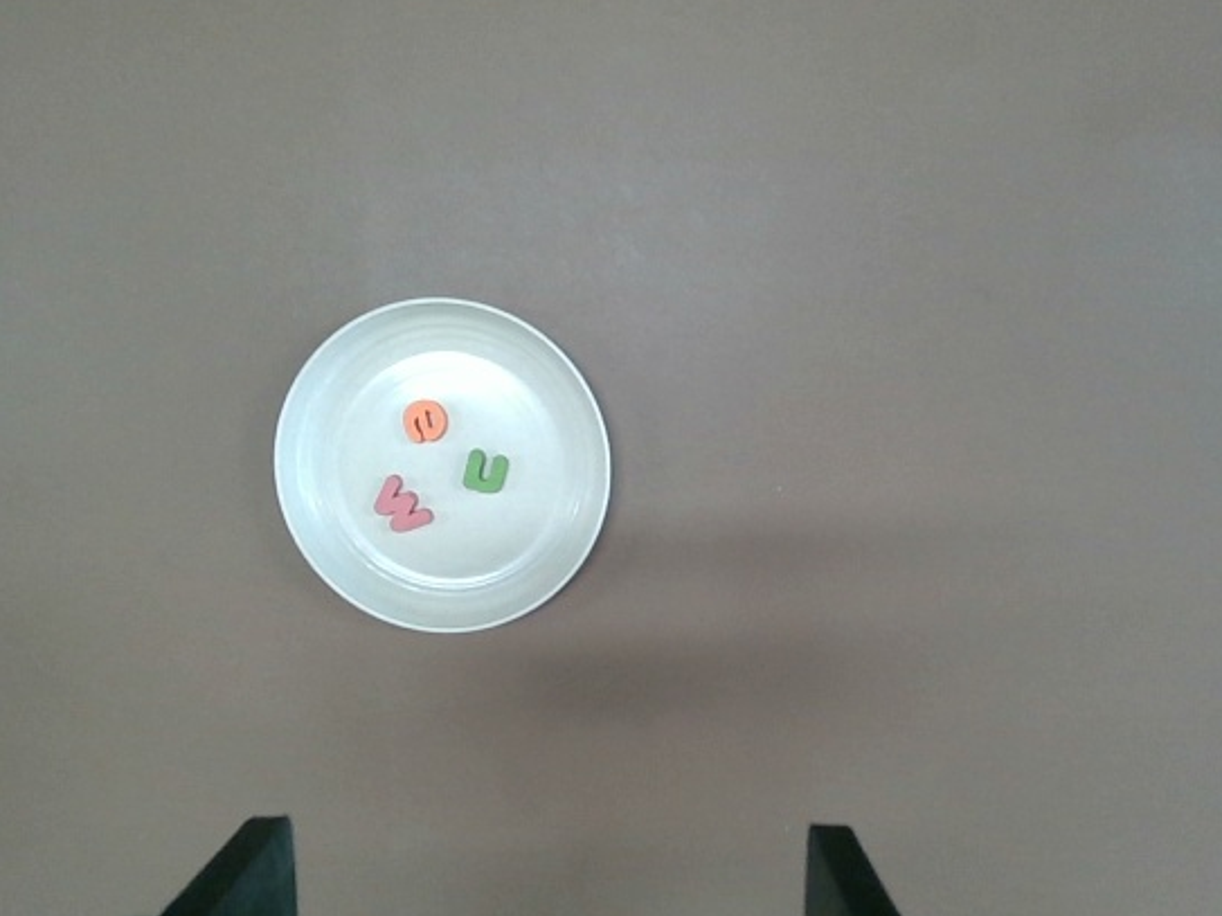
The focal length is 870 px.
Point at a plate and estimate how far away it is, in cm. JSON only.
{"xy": [442, 442], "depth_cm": 52.9}
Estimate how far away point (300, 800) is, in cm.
57.3
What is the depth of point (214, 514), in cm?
54.3
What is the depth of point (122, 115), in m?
0.50
